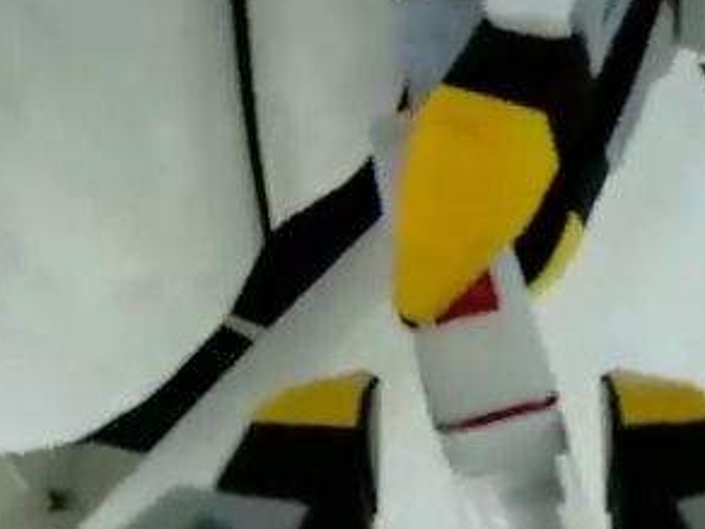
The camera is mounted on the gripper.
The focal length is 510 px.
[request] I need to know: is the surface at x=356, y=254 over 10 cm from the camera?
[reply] Yes
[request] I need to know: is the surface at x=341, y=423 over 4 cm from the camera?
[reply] Yes
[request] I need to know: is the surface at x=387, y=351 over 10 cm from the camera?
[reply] Yes
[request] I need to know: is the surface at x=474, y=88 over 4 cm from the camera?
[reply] Yes
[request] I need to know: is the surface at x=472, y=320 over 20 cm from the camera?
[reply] No
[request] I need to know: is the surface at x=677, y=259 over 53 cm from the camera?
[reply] No
